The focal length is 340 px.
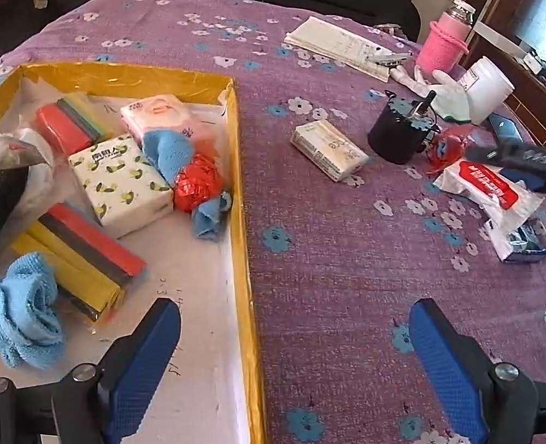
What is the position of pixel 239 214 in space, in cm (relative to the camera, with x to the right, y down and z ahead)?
(-1.9, -0.5, 19.5)

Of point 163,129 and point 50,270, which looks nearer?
point 50,270

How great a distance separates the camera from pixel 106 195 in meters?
0.20

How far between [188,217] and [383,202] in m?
0.18

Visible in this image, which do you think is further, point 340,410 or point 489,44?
point 489,44

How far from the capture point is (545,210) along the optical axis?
1.320ft

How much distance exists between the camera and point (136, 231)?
8.45 inches

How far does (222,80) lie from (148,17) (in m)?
0.33

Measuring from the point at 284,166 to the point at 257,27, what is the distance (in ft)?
1.24

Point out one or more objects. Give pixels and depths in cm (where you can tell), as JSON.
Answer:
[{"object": "purple flowered tablecloth", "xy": [330, 269], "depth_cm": 24.0}, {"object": "yellow-rimmed tray", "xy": [249, 280]}]

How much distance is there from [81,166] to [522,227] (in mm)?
428

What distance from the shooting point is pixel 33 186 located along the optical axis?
0.19m

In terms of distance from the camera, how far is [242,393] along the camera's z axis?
16.3 centimetres

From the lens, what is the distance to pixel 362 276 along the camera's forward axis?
9.54 inches

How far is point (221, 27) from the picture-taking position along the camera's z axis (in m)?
0.50

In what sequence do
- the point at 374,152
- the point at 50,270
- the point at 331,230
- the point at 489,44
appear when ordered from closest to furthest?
the point at 50,270 < the point at 331,230 < the point at 374,152 < the point at 489,44

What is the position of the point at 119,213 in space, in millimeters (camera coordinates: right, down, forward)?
(-95, -5, 193)

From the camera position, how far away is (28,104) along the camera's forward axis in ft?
0.85
